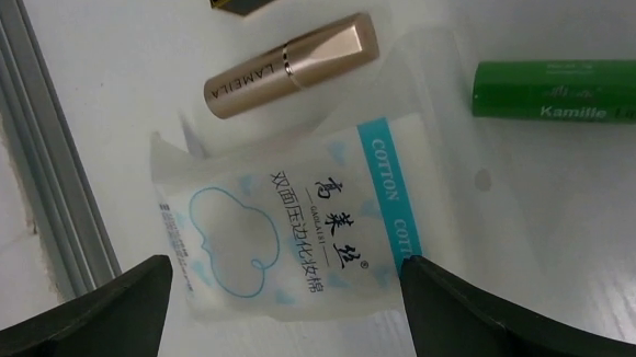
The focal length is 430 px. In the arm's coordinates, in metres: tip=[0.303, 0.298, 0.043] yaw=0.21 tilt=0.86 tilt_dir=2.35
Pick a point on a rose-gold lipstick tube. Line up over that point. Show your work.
Rose-gold lipstick tube: at (310, 59)
Where the gripper would land: (296, 261)
Error right in the image ~ -0.009 m, ignoring height (the point only appears right of the landing spot because of the viewpoint)
Error up in the image ~ 0.074 m
Image right, in the arm's axes = (cos(yaw), sin(yaw)) = (cos(0.21), sin(0.21)) = (0.978, 0.208)
Image up, in the arm's axes = (-sin(yaw), cos(yaw)) = (-0.208, 0.978)
Move = error right * image right + error up * image up = -0.009 * (0.978, 0.208) + 0.074 * (-0.208, 0.978) = (-0.024, 0.070) m
Goal = tip + move = (0.303, 0.298) + (-0.024, 0.070) = (0.279, 0.368) m
Distance to move = sqrt((-0.024)**2 + 0.070**2) = 0.074 m
Already lined up (within 0.02 m)? 0.074 >= 0.02, so no
